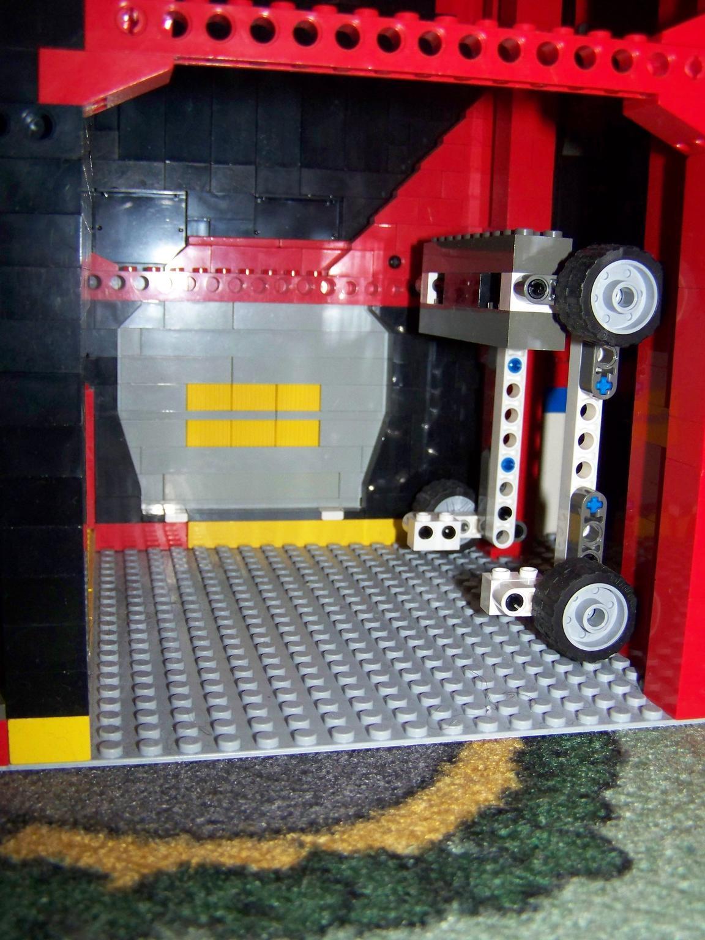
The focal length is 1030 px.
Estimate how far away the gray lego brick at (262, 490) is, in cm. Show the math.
Edge pixels: (163, 488), (339, 488)
True size ≈ 6.5 cm
Size in the image = 339 − 163 = 176 px
Distance = focal length × true size / size in the image = 1030 × 6.5 / 176 = 38.0 cm
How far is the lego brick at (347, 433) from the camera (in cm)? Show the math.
Edge pixels: (320, 431), (380, 431)
True size ≈ 2.2 cm
Size in the image = 380 − 320 = 60 px
Distance = focal length × true size / size in the image = 1030 × 2.2 / 60 = 37.8 cm
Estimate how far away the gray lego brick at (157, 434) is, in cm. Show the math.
Edge pixels: (123, 432), (185, 432)
True size ≈ 2.2 cm
Size in the image = 185 − 123 = 62 px
Distance = focal length × true size / size in the image = 1030 × 2.2 / 62 = 36.5 cm
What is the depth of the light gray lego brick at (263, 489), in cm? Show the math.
Edge pixels: (164, 490), (338, 487)
True size ≈ 6.4 cm
Size in the image = √((338 − 164)² + (490 − 487)²) = 174 px
Distance = focal length × true size / size in the image = 1030 × 6.4 / 174 = 37.9 cm
